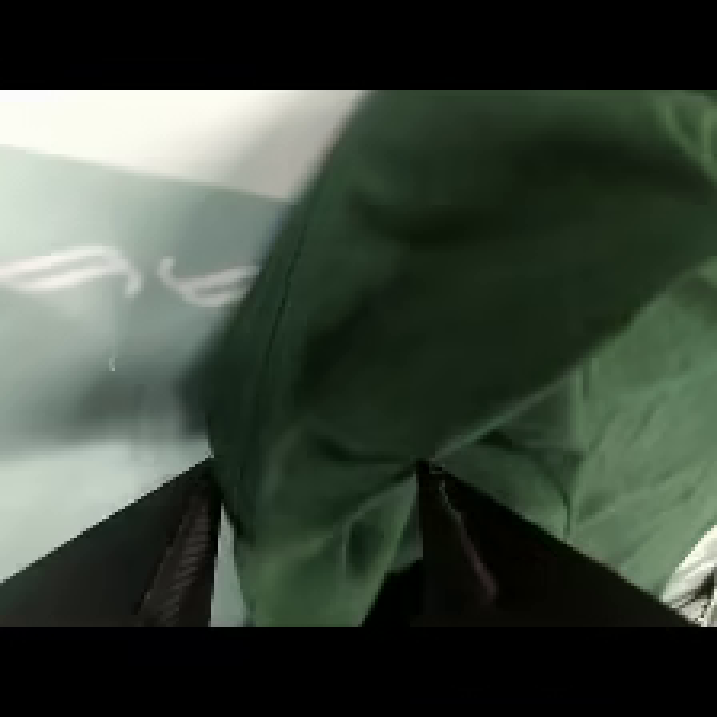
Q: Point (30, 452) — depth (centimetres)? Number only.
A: 14.6
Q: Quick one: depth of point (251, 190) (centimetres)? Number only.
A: 14.2
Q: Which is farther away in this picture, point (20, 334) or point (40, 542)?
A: point (40, 542)
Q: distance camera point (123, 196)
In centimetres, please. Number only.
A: 12.8
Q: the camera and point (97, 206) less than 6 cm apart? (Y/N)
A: N.
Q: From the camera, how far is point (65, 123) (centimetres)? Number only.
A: 11.6
